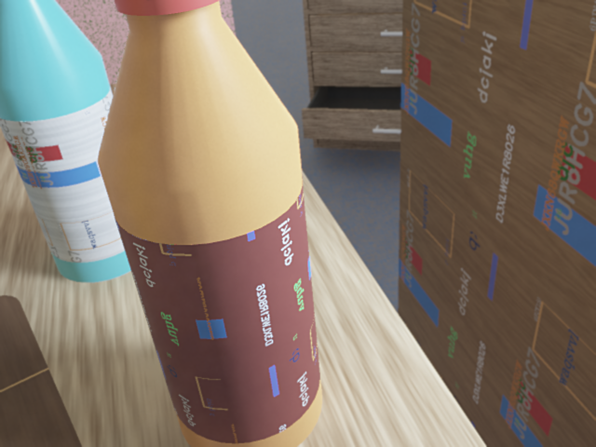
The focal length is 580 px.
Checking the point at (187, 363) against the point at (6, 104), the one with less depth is the point at (187, 363).
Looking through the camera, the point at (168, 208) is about 0.163 m away.
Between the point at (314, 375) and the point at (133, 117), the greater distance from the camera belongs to the point at (314, 375).
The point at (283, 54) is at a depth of 2.919 m.
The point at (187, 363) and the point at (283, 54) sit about 2.862 m from each other.
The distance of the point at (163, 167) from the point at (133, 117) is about 0.016 m.
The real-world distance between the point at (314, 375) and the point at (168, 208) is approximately 0.103 m.
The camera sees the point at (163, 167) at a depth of 0.159 m.
